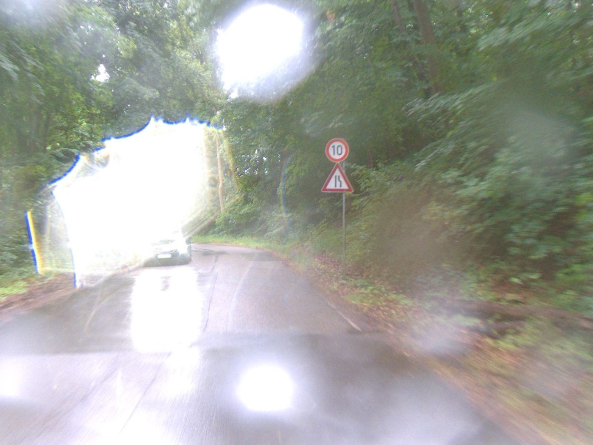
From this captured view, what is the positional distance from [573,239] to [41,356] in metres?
8.86

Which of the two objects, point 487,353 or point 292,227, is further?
point 292,227

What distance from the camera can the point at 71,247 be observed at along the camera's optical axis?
1274 inches

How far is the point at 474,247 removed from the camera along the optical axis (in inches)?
649

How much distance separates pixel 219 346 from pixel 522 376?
11.9 feet

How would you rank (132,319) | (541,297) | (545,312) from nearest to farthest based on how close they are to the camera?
(545,312)
(132,319)
(541,297)

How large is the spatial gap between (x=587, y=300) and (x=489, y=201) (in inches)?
196

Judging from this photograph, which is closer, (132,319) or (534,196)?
(132,319)

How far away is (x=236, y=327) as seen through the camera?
10449 mm

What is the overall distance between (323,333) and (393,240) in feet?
36.3

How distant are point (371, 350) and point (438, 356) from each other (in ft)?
2.78

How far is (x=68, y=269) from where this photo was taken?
933 inches

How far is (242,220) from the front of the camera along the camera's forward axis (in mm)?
63182

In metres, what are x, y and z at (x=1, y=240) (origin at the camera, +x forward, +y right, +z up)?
(22.34, -9.58, -0.57)

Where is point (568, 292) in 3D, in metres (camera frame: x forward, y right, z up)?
(11.32, 4.29, -1.05)

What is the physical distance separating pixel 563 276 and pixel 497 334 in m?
2.06

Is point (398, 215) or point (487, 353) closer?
point (487, 353)

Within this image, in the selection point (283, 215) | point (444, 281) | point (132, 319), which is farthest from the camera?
point (283, 215)

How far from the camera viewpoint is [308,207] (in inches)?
1855

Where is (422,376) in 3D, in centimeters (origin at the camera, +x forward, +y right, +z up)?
(715, 127, -148)

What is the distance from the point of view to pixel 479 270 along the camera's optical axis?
47.5 ft

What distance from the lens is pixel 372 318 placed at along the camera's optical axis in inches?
442

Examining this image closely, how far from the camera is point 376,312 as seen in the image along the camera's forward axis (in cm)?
1195
